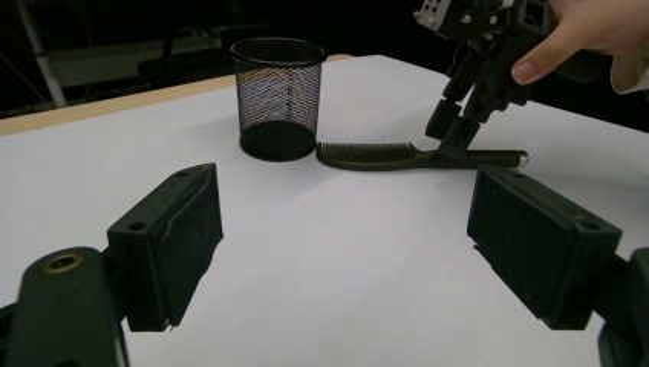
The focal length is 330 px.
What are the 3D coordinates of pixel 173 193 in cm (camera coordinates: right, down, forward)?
(-3.7, 0.2, 8.0)

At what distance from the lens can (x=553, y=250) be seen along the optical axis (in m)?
0.074

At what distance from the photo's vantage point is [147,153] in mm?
327

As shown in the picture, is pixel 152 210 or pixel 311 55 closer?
pixel 152 210

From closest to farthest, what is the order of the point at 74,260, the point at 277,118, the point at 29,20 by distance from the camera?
1. the point at 74,260
2. the point at 277,118
3. the point at 29,20

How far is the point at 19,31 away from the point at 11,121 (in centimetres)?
146.0

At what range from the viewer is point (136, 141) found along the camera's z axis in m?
0.346

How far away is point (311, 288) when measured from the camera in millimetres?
215

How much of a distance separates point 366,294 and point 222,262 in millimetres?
99

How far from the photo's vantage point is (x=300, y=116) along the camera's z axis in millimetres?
314

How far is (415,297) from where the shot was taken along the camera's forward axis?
0.215 metres

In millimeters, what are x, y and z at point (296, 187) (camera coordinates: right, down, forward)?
(-26, 3, 302)

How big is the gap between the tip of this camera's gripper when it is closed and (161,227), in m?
0.061

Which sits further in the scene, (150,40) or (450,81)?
(150,40)

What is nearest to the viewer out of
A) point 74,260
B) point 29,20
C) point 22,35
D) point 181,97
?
point 74,260

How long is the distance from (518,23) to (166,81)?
3.556 ft

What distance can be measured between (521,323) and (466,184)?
15.1 cm

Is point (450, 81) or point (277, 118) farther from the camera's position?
point (450, 81)

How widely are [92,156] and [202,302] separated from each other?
0.212 metres

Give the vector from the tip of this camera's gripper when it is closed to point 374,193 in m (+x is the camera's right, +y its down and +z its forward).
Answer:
(0.036, 0.007, 0.193)

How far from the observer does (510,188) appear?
88 millimetres

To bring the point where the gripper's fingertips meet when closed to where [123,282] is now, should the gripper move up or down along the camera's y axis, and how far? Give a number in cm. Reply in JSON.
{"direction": "down", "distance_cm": 1.8}

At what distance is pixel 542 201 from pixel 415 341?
5.57 inches

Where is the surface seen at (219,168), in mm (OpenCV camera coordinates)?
(-100, -14, 317)

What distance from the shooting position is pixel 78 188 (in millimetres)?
276

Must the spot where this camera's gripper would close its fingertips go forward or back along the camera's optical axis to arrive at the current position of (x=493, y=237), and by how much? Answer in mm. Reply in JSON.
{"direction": "back", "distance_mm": 18}

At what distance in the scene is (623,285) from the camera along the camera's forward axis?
0.066m
